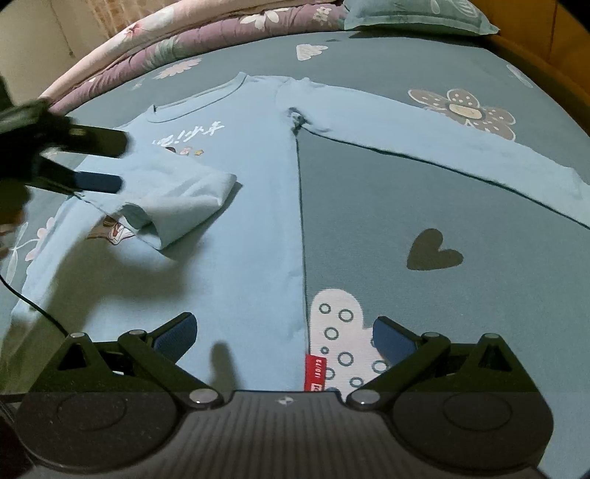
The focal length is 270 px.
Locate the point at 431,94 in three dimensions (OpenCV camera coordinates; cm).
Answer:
(20.5, -22.3, 30.0)

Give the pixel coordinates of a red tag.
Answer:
(315, 372)

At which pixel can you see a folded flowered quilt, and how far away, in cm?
(192, 40), 62.7 cm

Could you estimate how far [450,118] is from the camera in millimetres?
259

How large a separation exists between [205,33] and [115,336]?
868 millimetres

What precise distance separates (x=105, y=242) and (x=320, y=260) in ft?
0.713

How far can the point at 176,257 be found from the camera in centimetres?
20.8

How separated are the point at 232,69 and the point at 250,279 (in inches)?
19.62

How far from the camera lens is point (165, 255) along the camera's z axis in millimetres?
211

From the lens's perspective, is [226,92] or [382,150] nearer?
[382,150]

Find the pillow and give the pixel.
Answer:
[416,14]

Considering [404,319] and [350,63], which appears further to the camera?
[350,63]

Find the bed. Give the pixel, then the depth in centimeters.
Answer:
[460, 206], 18.6 centimeters

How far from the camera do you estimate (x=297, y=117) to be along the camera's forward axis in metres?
0.278

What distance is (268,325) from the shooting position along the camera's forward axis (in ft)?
0.537

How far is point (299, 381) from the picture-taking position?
0.141m

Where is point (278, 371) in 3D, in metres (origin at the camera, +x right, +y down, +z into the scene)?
(-0.004, 0.068, 0.147)

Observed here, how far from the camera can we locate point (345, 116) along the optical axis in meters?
0.277

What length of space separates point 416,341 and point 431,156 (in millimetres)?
200

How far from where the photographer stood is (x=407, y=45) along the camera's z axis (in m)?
0.445

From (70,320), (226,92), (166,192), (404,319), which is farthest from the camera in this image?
(226,92)
